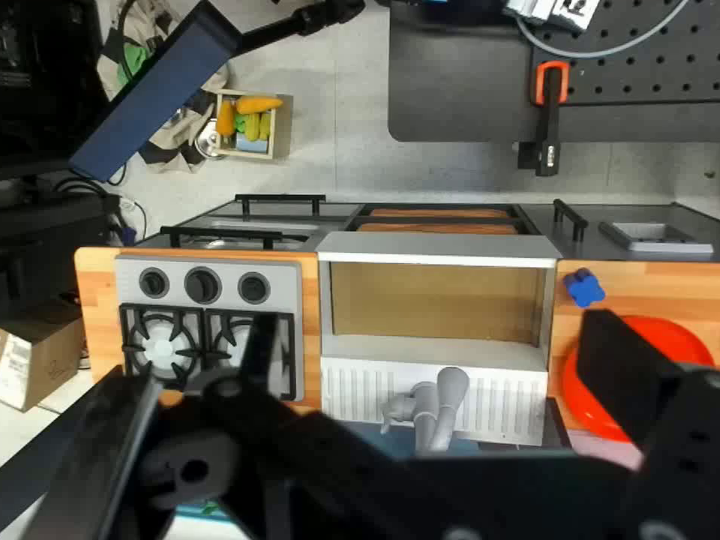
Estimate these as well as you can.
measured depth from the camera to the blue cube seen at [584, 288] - 29 inches
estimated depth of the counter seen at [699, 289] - 29 inches
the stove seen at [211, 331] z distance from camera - 34 inches
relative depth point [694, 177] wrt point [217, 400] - 45 inches
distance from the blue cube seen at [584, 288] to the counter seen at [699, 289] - 6 inches
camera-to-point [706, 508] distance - 3 inches
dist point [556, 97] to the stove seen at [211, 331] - 23 inches
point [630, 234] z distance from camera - 38 inches
